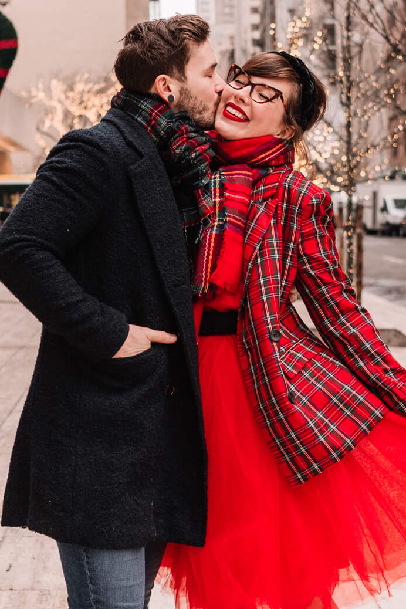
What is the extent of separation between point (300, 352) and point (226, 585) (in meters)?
0.59

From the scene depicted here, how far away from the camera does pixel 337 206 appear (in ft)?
145

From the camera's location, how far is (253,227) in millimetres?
2518

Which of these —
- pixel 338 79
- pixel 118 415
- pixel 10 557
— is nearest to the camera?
pixel 118 415

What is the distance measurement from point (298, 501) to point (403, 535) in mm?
282

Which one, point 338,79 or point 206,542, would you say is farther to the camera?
point 338,79

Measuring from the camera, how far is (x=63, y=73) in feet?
236

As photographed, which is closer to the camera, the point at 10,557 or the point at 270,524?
the point at 270,524

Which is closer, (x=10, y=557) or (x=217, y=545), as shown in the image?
(x=217, y=545)

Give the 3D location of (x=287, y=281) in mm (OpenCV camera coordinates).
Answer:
(209, -58, 2523)

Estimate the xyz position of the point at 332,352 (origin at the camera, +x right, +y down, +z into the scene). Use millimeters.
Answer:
(334, 125, 2640)

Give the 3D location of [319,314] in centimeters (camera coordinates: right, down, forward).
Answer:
(30, 3, 264)

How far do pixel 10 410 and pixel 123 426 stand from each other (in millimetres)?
6262

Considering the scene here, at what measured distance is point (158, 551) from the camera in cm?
247

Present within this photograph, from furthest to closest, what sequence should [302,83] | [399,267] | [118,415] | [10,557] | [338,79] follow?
[399,267], [338,79], [10,557], [302,83], [118,415]

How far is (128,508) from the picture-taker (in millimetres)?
2244

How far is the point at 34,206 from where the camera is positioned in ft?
7.02

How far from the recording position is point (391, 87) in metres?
15.9

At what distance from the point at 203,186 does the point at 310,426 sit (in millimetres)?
623

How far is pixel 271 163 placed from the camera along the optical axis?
8.58 feet

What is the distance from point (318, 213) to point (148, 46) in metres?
0.61

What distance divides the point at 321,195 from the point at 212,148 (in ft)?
0.99

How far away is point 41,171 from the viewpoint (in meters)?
2.18
